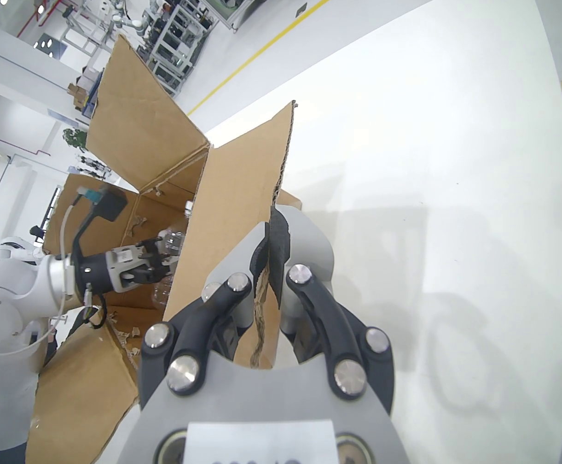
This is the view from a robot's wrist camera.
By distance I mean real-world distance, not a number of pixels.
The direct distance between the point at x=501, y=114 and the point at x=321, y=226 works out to 21.4 centimeters.
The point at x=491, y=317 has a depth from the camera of 16.4 centimeters.
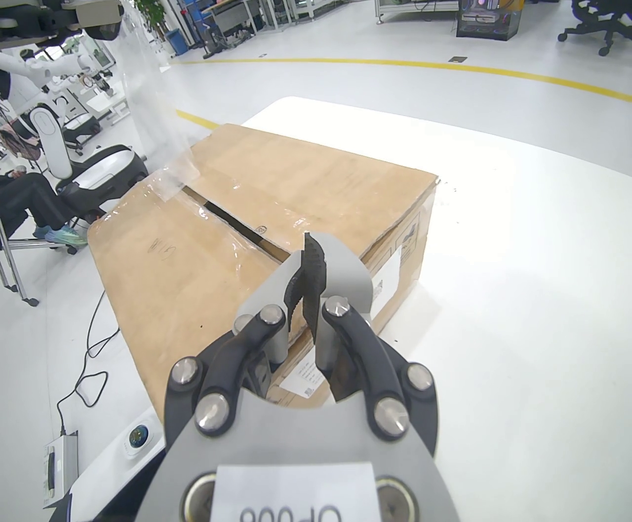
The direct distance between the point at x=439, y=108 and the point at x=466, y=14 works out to 133.9 centimeters.
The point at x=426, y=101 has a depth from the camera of 153.6 centimeters.
